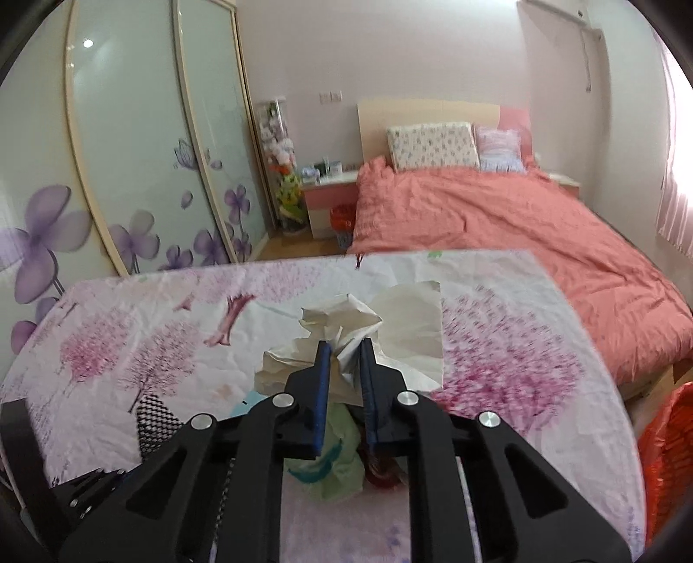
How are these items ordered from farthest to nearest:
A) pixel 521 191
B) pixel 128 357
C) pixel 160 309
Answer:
pixel 521 191 > pixel 160 309 > pixel 128 357

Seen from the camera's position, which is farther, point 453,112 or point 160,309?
point 453,112

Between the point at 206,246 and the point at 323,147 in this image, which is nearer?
the point at 206,246

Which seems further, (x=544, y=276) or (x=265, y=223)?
(x=265, y=223)

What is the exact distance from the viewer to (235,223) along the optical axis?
5.632ft

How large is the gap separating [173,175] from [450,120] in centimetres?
193.1

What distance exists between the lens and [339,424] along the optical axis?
0.144 m

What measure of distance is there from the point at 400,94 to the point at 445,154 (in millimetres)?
625

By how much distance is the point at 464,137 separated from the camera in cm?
164.0

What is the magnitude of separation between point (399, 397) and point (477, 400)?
16.0 cm

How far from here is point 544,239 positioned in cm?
86.4

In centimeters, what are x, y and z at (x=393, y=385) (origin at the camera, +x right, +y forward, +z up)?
(1.6, 8.3, -3.4)

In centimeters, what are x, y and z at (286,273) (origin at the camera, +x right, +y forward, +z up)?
(-8.6, 38.3, 1.3)

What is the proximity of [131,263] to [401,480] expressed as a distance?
3.927 feet

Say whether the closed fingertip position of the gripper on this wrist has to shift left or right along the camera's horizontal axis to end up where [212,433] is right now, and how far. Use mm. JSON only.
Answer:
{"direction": "left", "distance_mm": 37}

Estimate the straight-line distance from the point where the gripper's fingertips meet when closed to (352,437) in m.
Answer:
0.056

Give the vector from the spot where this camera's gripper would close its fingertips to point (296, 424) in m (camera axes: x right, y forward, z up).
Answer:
(-0.015, -0.063, -0.003)

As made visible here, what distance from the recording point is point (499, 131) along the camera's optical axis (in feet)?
5.347

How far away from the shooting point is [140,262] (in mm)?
912

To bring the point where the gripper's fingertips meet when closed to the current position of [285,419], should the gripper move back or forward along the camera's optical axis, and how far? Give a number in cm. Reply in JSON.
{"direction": "back", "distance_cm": 6.2}

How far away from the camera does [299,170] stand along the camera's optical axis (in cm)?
210.6

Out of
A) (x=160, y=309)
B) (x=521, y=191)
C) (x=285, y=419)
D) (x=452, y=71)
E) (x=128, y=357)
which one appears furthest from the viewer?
(x=452, y=71)

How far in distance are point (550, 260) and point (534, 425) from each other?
0.840 metres

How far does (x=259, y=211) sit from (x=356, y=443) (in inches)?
86.30

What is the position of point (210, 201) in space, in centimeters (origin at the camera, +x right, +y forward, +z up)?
(-82.6, 143.8, 49.9)

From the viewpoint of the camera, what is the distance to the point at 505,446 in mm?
51

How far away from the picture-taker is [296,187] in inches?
80.30
